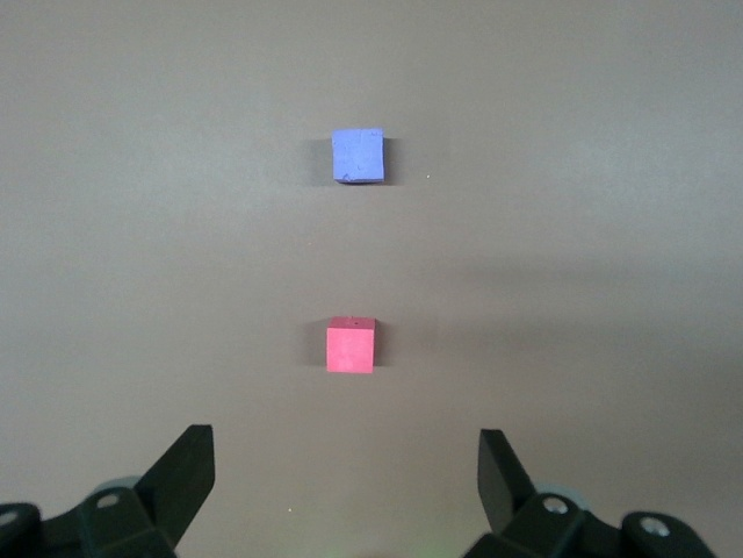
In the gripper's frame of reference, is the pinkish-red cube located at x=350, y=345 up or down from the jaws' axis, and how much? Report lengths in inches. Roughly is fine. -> down: 2
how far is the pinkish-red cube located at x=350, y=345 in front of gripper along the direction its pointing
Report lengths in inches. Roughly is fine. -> 16
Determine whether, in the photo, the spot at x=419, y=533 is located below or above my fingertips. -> below
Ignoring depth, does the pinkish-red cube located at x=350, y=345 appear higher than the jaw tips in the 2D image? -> yes
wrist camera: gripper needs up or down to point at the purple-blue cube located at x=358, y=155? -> up
